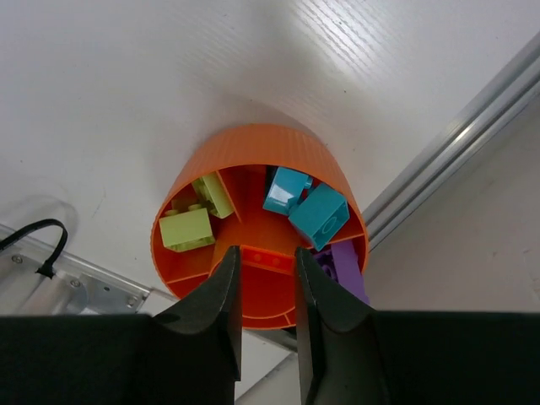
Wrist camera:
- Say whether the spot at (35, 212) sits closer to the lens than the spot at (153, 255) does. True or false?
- False
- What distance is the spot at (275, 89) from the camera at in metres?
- 0.26 m
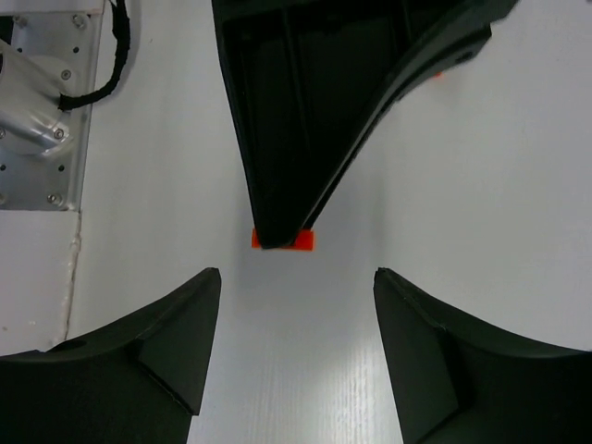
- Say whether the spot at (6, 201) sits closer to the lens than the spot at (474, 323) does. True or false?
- False
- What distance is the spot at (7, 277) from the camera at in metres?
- 0.33 m
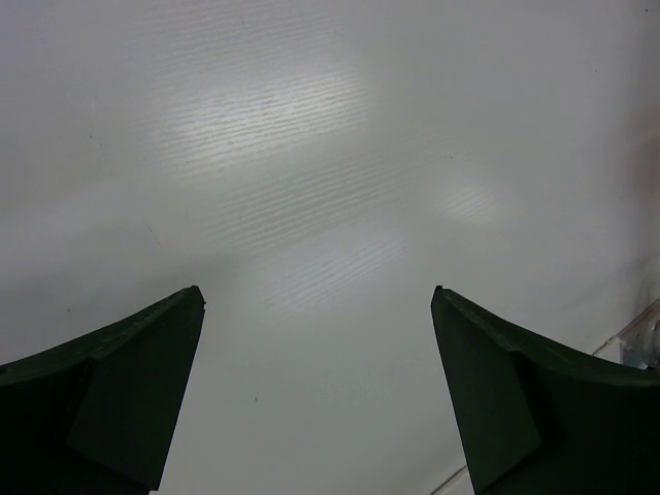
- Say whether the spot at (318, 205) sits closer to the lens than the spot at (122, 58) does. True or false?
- False
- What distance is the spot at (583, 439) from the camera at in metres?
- 0.06 m
